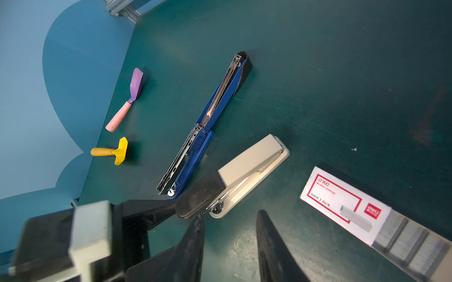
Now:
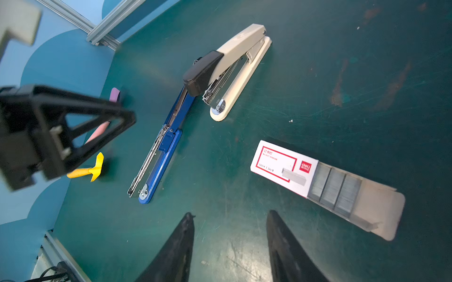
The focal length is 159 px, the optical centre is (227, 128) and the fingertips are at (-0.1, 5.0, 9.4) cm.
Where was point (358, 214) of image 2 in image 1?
out of view
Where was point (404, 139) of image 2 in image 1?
out of view
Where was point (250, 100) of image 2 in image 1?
[300, 113]
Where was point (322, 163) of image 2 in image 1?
[395, 211]
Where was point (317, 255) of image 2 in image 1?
out of view
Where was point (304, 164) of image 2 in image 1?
[371, 208]
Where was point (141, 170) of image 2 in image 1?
[172, 169]
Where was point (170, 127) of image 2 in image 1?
[203, 127]
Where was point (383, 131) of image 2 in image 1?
out of view
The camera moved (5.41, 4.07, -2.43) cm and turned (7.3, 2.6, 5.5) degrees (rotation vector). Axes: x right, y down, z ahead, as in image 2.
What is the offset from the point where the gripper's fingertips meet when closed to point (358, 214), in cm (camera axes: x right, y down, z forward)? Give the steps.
In image 1: out of view, so can't triangulate
Estimated depth ≈ 14.5 cm
Right of the camera ≈ 12.0 cm
Down from the camera ≈ 7.4 cm
Offset = (right, down, depth) − fingertips = (12.0, 7.4, 14.5) − (-0.1, 5.0, 9.4) = (12.1, 2.4, 5.1) cm
Between the fingers? no
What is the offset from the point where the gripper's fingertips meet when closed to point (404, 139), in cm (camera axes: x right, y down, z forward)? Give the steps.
In image 1: out of view, so can't triangulate
Estimated depth ≈ 14.4 cm
Right of the camera = (x − centre x) × depth ÷ focal length = (404 − 227) × 14.4 ÷ 159 = 16.0 cm
Down from the camera = (y − centre y) × depth ÷ focal length = (139 − 128) × 14.4 ÷ 159 = 1.0 cm
Offset = (right, down, depth) − fingertips = (16.0, 1.0, 14.4) − (-0.1, 5.0, 9.4) = (16.1, -4.0, 5.0) cm
Between the fingers? no
